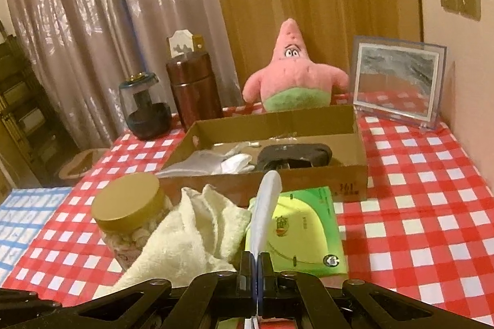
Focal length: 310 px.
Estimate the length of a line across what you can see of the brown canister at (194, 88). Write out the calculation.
Physical span ≈ 10.8 cm
Endpoints: (173, 95), (216, 83)
Span in the image = √((216 − 173)² + (95 − 83)²) = 45 px
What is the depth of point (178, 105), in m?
0.715
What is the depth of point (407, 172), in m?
0.465
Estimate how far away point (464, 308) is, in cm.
25.7
